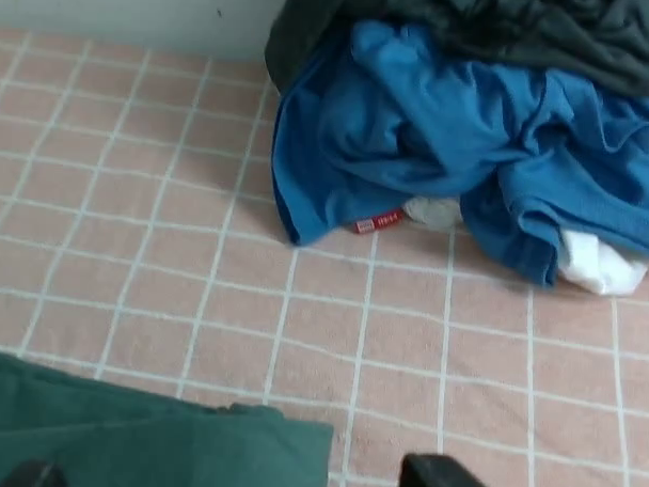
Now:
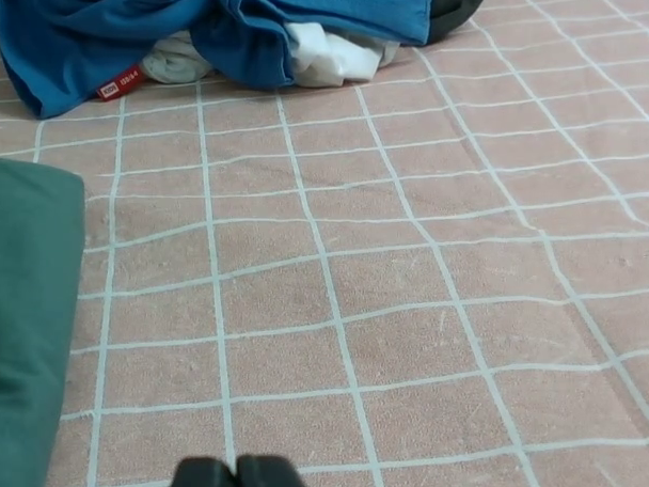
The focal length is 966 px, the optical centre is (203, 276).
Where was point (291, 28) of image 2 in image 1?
[567, 237]
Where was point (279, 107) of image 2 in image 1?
[528, 305]
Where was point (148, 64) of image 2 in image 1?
[409, 206]
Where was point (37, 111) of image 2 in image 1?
[294, 239]
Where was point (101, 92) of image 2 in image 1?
[357, 225]
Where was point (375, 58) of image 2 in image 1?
[641, 273]
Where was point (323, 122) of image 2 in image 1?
[570, 346]
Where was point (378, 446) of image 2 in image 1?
out of view
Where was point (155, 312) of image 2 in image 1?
out of view
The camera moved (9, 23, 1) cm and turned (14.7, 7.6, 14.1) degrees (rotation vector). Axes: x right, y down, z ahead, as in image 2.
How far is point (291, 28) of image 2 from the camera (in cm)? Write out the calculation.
Match in image 1: (567, 237)
Lens distortion: small
Corrected for the turn = (567, 237) rotated by (-14.7, -7.6, -14.1) degrees = (441, 412)
Parallax in y = 412 − 28 = 384 px
Pixels from centre = 412 − 276 = 136 px
Depth = (focal length × move down − pixels from centre × move ahead) / parallax = (966 × 23 − 136 × 1) / 384 = (22218 − 136) / 384 = 22082 / 384 = 57.5 cm
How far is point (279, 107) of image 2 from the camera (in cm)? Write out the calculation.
Match in image 1: (528, 305)
Lens distortion: small
Corrected for the turn = (528, 305) rotated by (-14.7, -7.6, -14.1) degrees = (427, 487)
Parallax in y = 487 − 107 = 380 px
Pixels from centre = 487 − 276 = 211 px
Depth = (focal length × move down − pixels from centre × move ahead) / parallax = (966 × 23 − 211 × 1) / 380 = (22218 − 211) / 380 = 22007 / 380 = 57.9 cm
